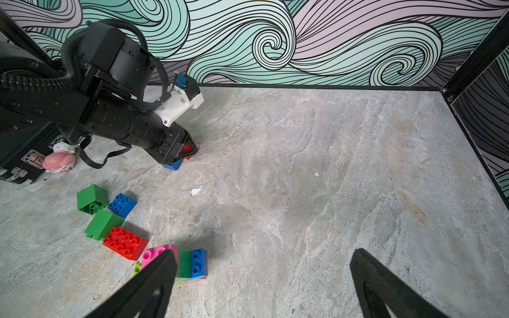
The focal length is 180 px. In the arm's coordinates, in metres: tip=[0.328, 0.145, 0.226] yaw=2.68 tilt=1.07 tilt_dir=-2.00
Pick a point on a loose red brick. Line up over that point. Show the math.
Loose red brick: pixel (125, 242)
Where the gripper would land: (268, 279)
Gap right in the image ≈ -0.241 m
Gap up in the image ≈ 0.047 m
Image right, in the arm's axes = (cos(yaw), sin(yaw)) = (cos(2.68), sin(2.68)) = (-0.895, 0.445)
Image up, in the arm's axes = (-sin(yaw), cos(yaw)) = (-0.445, -0.895)
Move = gap right × image right + gap up × image up = -0.241 × (-0.895, 0.445) + 0.047 × (-0.445, -0.895) = (0.195, -0.149) m
Goal = tip + move = (0.328, 0.145) + (0.195, -0.149) = (0.523, -0.004) m
Distance to move = √(0.195² + (-0.149)²) = 0.245 m
Already lined up (within 0.02 m)? 0.245 ≥ 0.02, so no
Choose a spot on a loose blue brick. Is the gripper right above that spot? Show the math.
Loose blue brick: pixel (122, 204)
Where the gripper would land: (268, 279)
Gap right in the image ≈ -0.274 m
Gap up in the image ≈ 0.109 m
Image right, in the arm's axes = (cos(yaw), sin(yaw)) = (cos(2.68), sin(2.68)) = (-0.895, 0.445)
Image up, in the arm's axes = (-sin(yaw), cos(yaw)) = (-0.445, -0.895)
Move = gap right × image right + gap up × image up = -0.274 × (-0.895, 0.445) + 0.109 × (-0.445, -0.895) = (0.197, -0.219) m
Goal = tip + move = (0.328, 0.145) + (0.197, -0.219) = (0.525, -0.074) m
Distance to move = √(0.197² + (-0.219)²) = 0.295 m
Lined up (within 0.02 m)? 0.295 ≥ 0.02, so no
